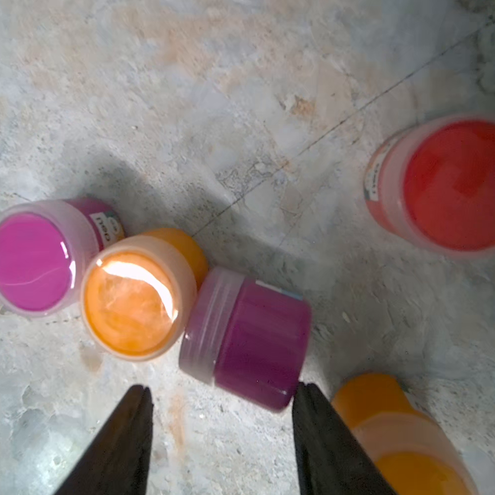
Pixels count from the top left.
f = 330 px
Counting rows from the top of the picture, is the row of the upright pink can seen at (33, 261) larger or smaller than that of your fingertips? smaller
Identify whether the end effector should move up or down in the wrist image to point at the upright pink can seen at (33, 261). up
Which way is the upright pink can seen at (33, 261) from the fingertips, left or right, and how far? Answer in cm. 5.6 cm to the left
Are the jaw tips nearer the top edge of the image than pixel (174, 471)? yes
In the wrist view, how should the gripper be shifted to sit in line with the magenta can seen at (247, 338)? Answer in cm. 0.9 cm to the right / 1.6 cm up
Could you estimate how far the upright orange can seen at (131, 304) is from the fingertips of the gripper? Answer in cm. 3.6 cm
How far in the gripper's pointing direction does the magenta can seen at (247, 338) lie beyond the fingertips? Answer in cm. 0.7 cm
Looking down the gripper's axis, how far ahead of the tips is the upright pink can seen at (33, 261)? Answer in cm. 2.2 cm
